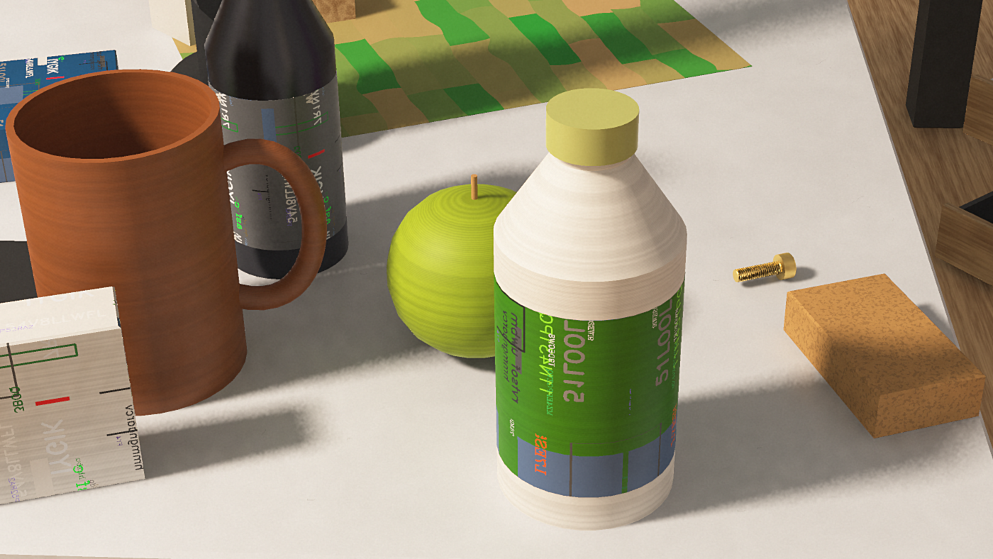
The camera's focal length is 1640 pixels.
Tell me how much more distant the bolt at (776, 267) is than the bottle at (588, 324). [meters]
0.180 m.
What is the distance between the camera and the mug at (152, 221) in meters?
0.598 m.
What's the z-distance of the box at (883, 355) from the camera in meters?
0.633 m.
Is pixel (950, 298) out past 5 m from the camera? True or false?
False.
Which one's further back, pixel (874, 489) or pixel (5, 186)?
Pixel (5, 186).
